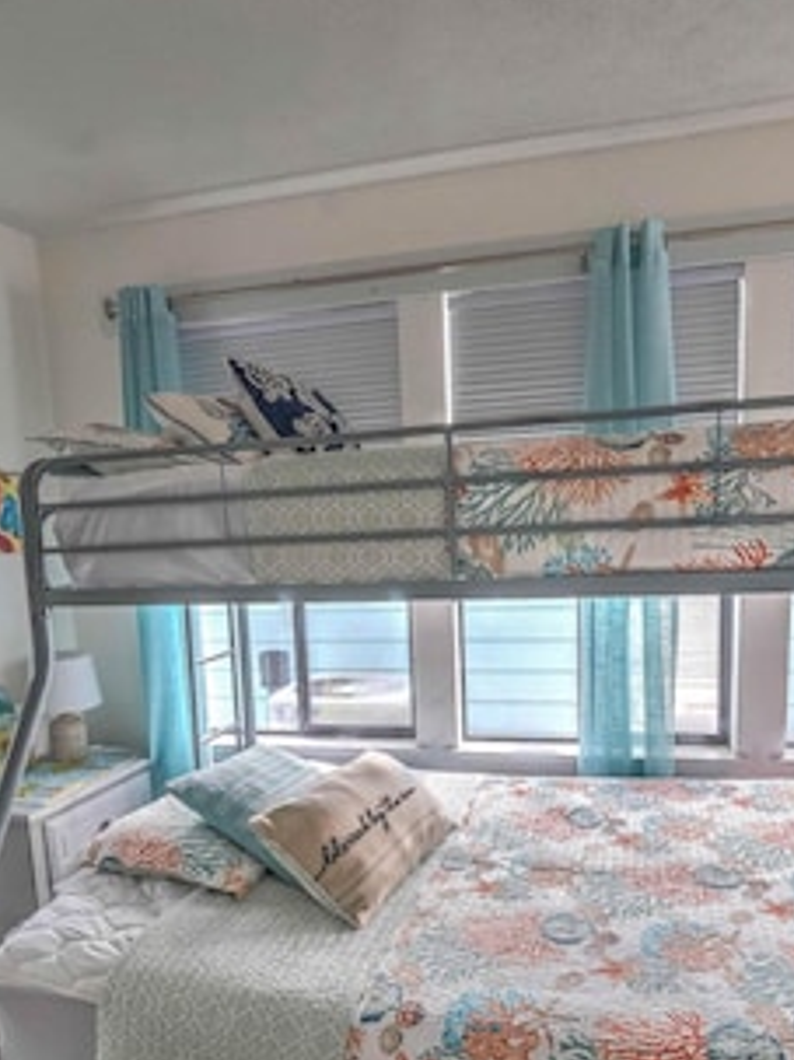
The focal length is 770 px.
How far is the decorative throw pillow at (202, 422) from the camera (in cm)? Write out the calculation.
Edge pixels: (151, 413), (253, 425)
Physical size ≈ 24.8 cm
Size in the image = √((253 - 151)² + (425 - 413)²) = 103 px
Distance = focal length · physical size / size in the image = 770 · 24.8 / 103 = 185.4 cm
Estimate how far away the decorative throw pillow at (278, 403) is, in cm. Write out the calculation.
Edge pixels: (233, 380), (344, 423)
Physical size ≈ 31.3 cm
Size in the image = √((344 - 233)² + (423 - 380)²) = 119 px
Distance = focal length · physical size / size in the image = 770 · 31.3 / 119 = 202.5 cm
